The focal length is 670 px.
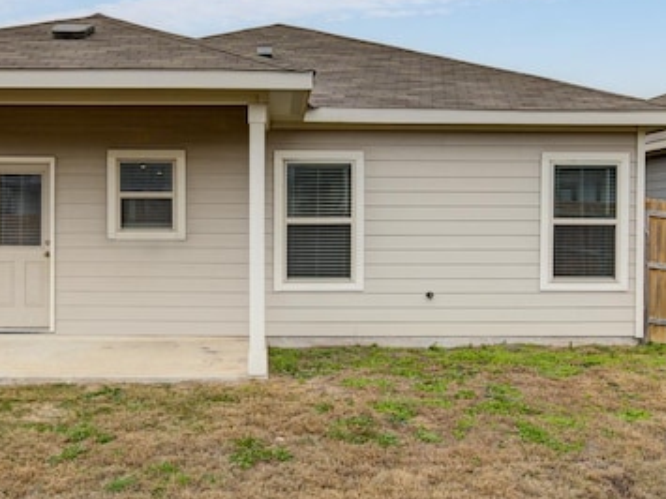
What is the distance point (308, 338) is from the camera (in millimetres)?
7530

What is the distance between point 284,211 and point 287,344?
4.80ft

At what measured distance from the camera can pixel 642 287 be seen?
26.6ft

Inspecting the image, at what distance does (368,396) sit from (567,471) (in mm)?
1730

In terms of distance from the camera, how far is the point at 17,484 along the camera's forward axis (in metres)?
3.59

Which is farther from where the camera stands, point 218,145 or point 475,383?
point 218,145

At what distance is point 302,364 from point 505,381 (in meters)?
1.80

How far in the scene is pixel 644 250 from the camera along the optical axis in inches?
319

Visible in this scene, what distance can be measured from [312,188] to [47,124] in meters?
3.00

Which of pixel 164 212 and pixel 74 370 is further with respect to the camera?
pixel 164 212

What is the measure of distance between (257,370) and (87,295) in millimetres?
2443

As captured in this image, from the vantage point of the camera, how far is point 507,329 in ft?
25.9

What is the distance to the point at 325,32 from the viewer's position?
1034 cm

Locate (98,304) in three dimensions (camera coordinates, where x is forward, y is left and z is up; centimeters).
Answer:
(719, 257, -61)

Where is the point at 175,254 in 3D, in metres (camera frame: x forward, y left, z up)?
(7.25, 1.73, -0.05)

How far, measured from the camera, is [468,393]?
577 centimetres

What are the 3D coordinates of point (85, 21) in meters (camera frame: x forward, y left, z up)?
(7.32, 2.85, 2.63)

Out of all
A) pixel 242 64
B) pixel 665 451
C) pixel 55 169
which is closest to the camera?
pixel 665 451

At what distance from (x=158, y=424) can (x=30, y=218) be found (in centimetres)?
356

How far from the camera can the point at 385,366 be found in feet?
21.7

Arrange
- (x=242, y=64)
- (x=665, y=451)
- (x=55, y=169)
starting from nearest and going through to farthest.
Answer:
(x=665, y=451) < (x=242, y=64) < (x=55, y=169)

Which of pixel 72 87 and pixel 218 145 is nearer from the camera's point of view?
pixel 72 87

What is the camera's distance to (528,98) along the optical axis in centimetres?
775
